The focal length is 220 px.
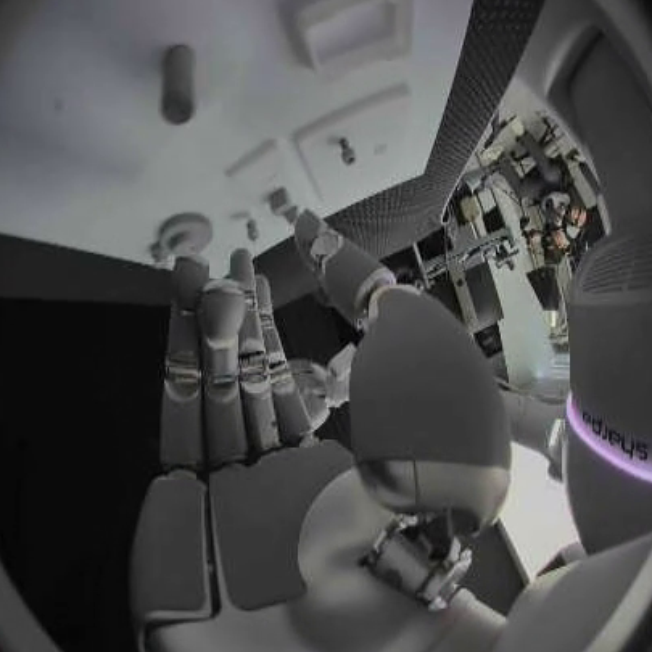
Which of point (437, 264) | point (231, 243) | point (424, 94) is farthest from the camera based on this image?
point (437, 264)

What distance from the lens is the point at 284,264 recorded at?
45.4 centimetres

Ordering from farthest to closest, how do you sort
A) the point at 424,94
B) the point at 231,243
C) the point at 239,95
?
the point at 231,243, the point at 424,94, the point at 239,95

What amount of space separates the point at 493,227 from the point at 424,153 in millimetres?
1472

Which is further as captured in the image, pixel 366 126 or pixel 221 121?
pixel 366 126

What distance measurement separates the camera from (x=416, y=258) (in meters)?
1.165

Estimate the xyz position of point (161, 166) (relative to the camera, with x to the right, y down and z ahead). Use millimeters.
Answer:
(-129, -100, 122)

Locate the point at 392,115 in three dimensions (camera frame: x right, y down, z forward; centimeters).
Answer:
(6.4, -16.0, 16.2)

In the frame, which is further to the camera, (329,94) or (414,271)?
(414,271)

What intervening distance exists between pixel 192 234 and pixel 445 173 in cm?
39.3

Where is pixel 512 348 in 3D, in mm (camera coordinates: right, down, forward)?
(2917, 305, 2649)

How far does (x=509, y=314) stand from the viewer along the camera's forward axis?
8.621 ft

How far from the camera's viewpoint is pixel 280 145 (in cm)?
16.3

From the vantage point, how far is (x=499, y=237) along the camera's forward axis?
1.065 metres

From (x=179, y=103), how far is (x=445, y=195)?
484mm

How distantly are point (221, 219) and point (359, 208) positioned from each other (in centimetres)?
22.4

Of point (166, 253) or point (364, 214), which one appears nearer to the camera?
point (166, 253)

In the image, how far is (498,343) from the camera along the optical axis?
2710mm

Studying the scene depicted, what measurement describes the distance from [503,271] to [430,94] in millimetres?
3569

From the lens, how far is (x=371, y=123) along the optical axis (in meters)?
0.166

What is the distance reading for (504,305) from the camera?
2.638 meters

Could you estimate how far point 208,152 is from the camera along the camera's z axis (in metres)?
0.135

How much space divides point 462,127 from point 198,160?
309mm
